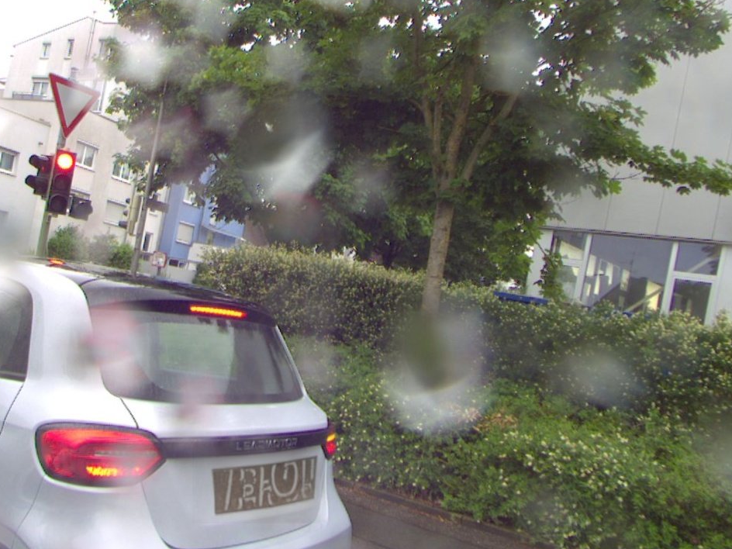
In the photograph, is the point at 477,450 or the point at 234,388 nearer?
the point at 234,388

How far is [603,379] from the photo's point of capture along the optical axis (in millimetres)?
7726

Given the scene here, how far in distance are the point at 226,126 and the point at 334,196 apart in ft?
14.1

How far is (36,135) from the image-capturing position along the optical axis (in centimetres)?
4111

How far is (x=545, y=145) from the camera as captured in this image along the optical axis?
8.02m

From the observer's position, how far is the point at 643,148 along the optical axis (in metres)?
7.68

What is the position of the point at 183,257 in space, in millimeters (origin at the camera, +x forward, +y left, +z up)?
(53821, 13183, 1213)

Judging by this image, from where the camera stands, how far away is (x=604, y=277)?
21.6 metres

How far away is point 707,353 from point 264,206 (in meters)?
10.9

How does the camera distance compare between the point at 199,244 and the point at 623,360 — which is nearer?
the point at 623,360

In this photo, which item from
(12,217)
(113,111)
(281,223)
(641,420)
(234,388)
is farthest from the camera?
(12,217)

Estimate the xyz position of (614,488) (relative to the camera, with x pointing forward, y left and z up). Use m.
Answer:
(5.72, -1.68, -1.44)

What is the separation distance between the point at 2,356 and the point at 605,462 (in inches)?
174

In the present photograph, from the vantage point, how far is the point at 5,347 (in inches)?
117

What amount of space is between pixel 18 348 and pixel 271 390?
109cm

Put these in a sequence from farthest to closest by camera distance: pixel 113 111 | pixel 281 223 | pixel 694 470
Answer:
pixel 281 223, pixel 113 111, pixel 694 470

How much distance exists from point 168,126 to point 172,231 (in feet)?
123

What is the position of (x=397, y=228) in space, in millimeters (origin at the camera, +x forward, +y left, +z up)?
(18582, -666, 1045)

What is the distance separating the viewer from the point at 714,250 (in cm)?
1962

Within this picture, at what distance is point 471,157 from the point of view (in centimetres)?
880

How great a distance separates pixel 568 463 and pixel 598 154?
3775 millimetres

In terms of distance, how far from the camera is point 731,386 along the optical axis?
23.1 feet
